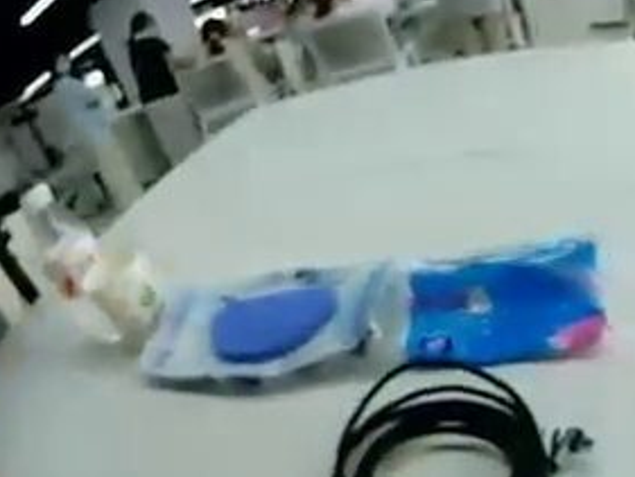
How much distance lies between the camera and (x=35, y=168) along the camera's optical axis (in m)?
4.370

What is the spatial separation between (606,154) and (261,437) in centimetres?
42.6

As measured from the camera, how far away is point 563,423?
20.7 cm

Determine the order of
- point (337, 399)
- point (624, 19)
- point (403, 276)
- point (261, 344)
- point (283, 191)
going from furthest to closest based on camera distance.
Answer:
point (624, 19)
point (283, 191)
point (261, 344)
point (403, 276)
point (337, 399)

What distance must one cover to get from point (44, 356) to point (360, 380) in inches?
16.83

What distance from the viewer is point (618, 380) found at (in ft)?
0.701

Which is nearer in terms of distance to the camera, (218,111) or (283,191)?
(283,191)

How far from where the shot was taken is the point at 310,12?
2567 mm

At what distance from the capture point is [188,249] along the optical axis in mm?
590

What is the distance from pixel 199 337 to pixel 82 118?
11.854 feet

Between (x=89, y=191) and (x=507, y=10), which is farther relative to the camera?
(x=89, y=191)

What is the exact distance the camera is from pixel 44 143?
438.2cm

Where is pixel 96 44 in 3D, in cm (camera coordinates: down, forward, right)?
(-215.3, 444.1, -235.2)

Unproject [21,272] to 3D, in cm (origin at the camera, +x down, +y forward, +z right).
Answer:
(4.4, 77.5, -55.7)

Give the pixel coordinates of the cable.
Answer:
[444, 462]

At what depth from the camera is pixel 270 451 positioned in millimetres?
266

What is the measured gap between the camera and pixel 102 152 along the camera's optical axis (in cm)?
354.0

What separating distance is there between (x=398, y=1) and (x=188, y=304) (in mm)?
3232
